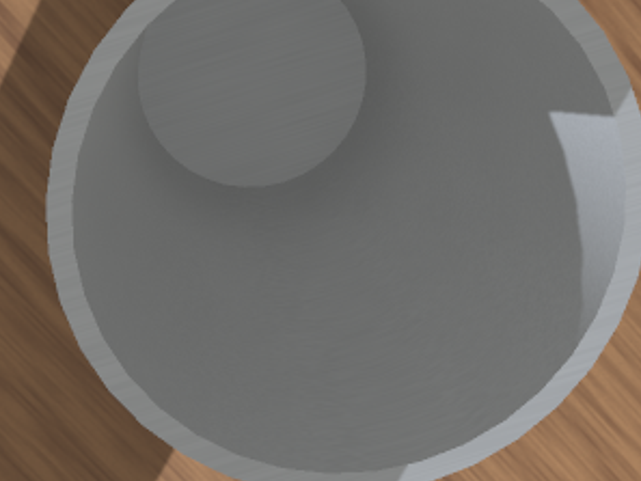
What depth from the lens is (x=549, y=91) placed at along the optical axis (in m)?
0.19

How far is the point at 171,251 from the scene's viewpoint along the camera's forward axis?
22.3 cm

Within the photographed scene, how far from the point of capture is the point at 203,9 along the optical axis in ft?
0.87

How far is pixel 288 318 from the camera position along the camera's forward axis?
218 millimetres

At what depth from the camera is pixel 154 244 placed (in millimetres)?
217

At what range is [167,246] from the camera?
0.22 m
